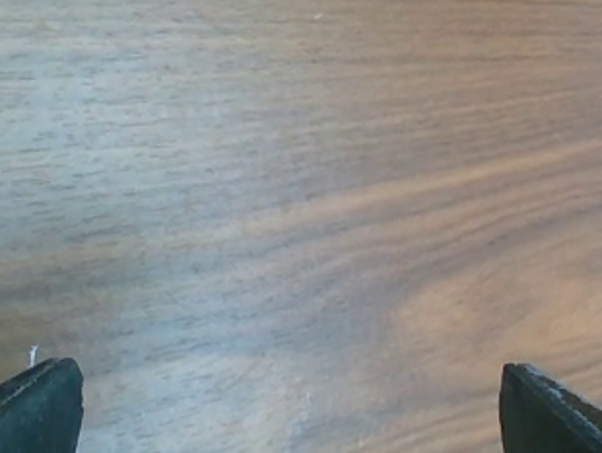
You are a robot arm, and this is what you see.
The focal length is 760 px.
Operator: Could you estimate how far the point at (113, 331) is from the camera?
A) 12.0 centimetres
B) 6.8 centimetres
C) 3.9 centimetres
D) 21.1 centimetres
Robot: D) 21.1 centimetres
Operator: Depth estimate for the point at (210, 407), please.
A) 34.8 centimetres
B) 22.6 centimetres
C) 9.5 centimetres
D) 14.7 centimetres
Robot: B) 22.6 centimetres
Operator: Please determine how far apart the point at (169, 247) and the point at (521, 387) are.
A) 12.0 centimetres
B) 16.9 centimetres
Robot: A) 12.0 centimetres
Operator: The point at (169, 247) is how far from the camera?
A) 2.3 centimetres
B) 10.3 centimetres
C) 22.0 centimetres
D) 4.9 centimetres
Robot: C) 22.0 centimetres
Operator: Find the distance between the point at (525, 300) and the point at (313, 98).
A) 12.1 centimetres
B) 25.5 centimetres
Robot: A) 12.1 centimetres
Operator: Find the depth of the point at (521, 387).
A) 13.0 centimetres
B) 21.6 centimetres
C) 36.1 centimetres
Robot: A) 13.0 centimetres
